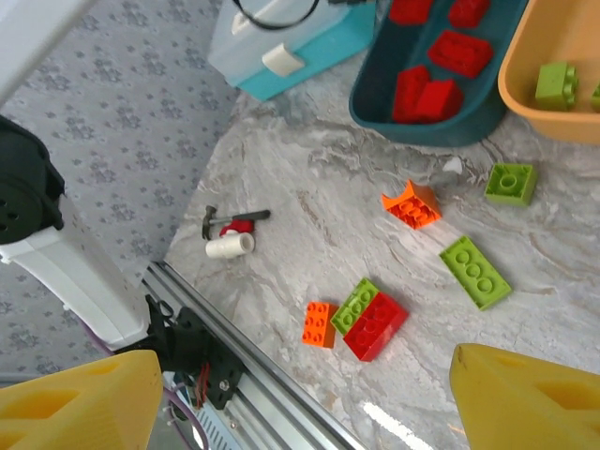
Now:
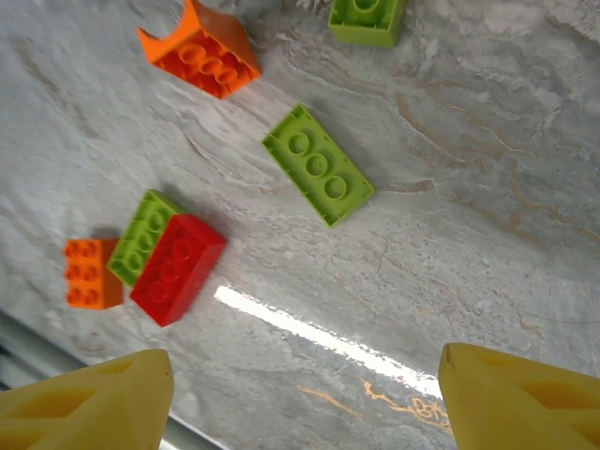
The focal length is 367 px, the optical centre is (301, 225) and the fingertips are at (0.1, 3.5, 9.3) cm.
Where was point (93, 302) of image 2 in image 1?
[318, 341]
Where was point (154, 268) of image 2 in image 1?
[361, 323]
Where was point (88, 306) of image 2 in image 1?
[315, 343]
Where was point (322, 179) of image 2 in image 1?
[476, 279]
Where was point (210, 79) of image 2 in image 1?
[411, 218]
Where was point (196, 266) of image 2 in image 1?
[388, 326]
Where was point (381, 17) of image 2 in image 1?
[518, 191]
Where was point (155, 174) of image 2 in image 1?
[367, 270]
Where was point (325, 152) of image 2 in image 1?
[479, 263]
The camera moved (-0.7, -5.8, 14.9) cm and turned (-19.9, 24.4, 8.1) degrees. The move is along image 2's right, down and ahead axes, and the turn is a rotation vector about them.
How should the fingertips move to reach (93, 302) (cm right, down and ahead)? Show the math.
Match in image 1: (318, 341)
Lens distortion: small
Without the rotation = (318, 341) rotated by (19.9, -24.4, -8.1) degrees = (165, 219)
Disparity in y = 219 - 302 = -83 px
Pixels from centre = 219 - 225 = -6 px
Depth = (focal length · move down - pixels from centre · move ahead) / disparity = (367 · (-5.8) - (-6) · 14.9) / (-83) = (-2128.6 - (-89.4)) / (-83) = -2039.2 / (-83) = 24.6 cm
Right of the camera ≈ -14.1 cm
Down from the camera ≈ 5.2 cm
Offset = (right, down, depth) - fingertips = (-14.1, 5.2, 24.6) - (0.1, 3.5, 9.3) = (-14.2, 1.7, 15.3) cm
Between the fingers? no
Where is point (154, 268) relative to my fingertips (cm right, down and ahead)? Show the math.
Match in image 1: (361, 323)
Lens distortion: small
Without the rotation = (361, 323) rotated by (19.9, -24.4, -8.1) degrees = (205, 194)
Disparity in y = 194 - 268 = -74 px
Pixels from centre = 194 - 225 = -31 px
Depth = (focal length · move down - pixels from centre · move ahead) / disparity = (367 · (-5.8) - (-31) · 14.9) / (-74) = (-2128.6 - (-461.9)) / (-74) = -1666.7 / (-74) = 22.5 cm
Right of the camera = (x - centre x) · depth / focal length = (154 - 301) · 22.5 / 367 = -9.0 cm
Down from the camera = (y - centre y) · depth / focal length = (268 - 225) · 22.5 / 367 = 2.6 cm
Offset = (right, down, depth) - fingertips = (-9.0, 2.6, 22.5) - (0.1, 3.5, 9.3) = (-9.1, -0.9, 13.2) cm
Between the fingers? no
